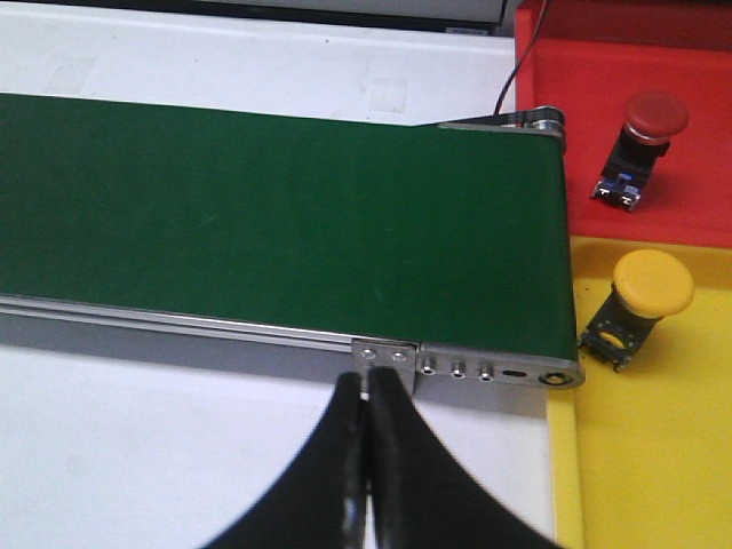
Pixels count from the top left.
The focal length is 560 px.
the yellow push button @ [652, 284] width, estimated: 3.8 centimeters
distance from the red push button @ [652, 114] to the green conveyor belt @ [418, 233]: 16.8 centimeters
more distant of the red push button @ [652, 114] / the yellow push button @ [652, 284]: the red push button
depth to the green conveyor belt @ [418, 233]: 31.3 centimeters
